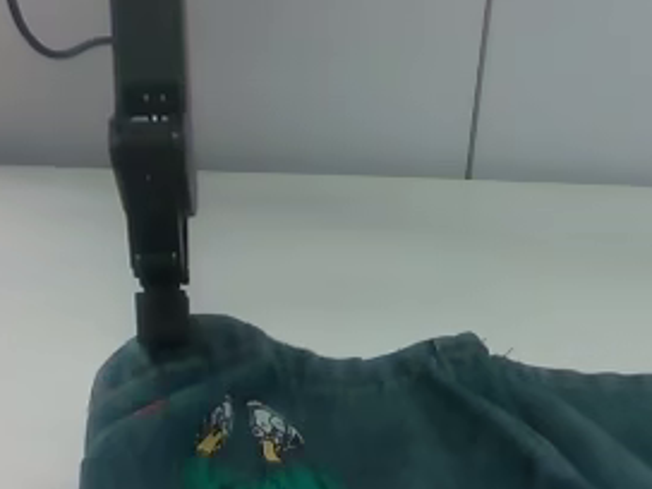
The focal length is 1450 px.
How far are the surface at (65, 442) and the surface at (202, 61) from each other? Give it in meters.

0.399 m

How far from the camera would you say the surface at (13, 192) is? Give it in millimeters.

820 mm

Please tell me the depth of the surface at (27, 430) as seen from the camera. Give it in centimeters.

54.5 cm

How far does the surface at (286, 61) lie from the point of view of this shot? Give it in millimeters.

898 mm

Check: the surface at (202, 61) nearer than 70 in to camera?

Yes

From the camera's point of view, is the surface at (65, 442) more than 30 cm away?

Yes

